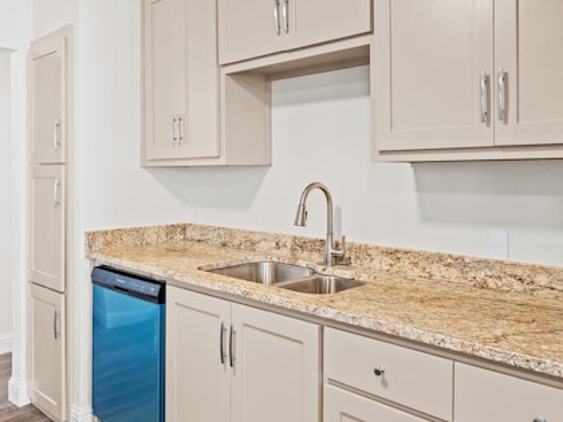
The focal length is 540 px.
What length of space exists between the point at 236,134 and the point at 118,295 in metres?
0.95

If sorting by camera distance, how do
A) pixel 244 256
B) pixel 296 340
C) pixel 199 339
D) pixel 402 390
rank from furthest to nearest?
pixel 244 256 > pixel 199 339 > pixel 296 340 > pixel 402 390

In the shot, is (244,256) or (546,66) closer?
(546,66)

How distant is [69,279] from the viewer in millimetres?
2816

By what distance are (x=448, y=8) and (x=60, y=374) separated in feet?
8.33

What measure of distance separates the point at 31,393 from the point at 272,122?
83.3 inches

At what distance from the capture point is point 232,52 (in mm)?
2444

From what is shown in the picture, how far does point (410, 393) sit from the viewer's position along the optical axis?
4.75ft

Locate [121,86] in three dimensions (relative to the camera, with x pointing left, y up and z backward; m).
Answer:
(0.87, 0.67, -2.94)

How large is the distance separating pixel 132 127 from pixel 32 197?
707 mm

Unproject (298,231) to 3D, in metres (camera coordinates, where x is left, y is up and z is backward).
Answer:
(-0.08, -0.10, -2.64)

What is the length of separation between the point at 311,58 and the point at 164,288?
3.75 ft

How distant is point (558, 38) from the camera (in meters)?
1.45

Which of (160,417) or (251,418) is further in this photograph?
(160,417)

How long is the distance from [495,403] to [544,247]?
2.41ft

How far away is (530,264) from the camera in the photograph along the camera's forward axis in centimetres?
183

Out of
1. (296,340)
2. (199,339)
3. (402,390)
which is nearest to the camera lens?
(402,390)

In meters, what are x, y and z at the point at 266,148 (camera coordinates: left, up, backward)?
(0.08, 0.32, -2.75)

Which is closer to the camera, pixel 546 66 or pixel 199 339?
pixel 546 66

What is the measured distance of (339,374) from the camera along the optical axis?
1.63 metres

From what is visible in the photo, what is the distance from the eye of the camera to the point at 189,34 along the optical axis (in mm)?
2671

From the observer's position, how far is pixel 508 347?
126 cm

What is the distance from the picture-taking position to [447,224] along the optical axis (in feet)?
6.80
